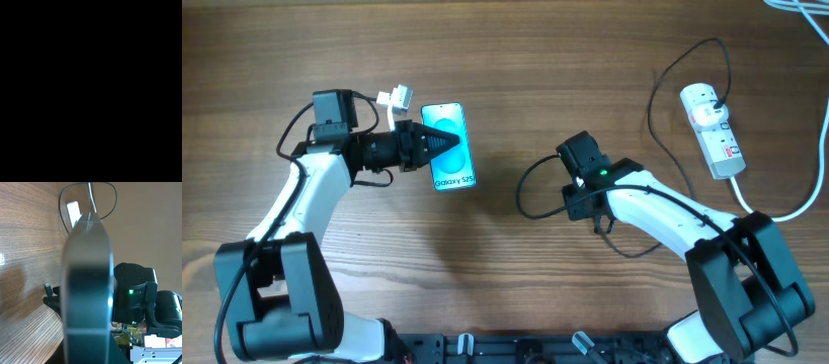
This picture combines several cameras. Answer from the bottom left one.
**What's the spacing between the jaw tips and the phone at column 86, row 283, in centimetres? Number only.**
5.3

